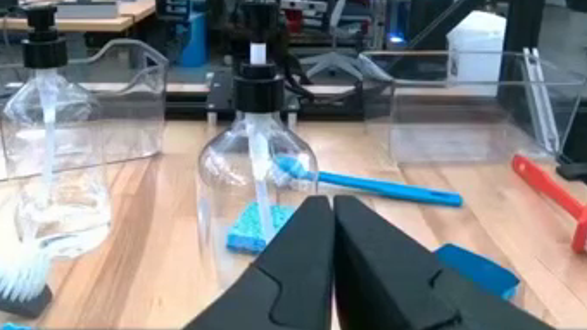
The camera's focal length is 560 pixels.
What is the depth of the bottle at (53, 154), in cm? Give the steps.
True span ≈ 19.1 cm
Edge pixels: (37, 7), (65, 256)
Span in pixels = √((65 - 37)² + (256 - 7)²) = 251 px
Distance = focal length · true span / span in pixels = 560 · 19.1 / 251 = 42.6 cm
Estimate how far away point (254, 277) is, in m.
0.072
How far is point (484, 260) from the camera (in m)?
0.424
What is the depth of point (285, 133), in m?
0.330
